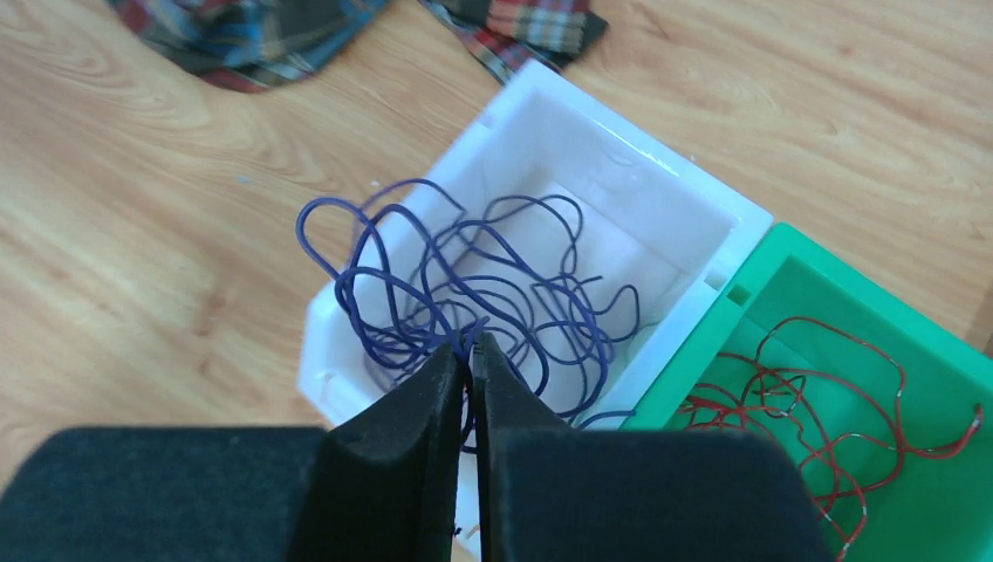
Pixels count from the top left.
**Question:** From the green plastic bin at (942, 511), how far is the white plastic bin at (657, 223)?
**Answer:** It comes to 15.0 cm.

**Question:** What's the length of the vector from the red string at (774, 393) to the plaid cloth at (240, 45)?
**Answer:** The distance is about 35.5 cm.

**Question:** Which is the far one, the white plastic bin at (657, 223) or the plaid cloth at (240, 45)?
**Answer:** It's the plaid cloth.

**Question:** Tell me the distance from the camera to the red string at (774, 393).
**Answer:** Its depth is about 24.3 cm.

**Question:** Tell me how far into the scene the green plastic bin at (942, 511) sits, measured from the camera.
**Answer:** About 18.1 cm.

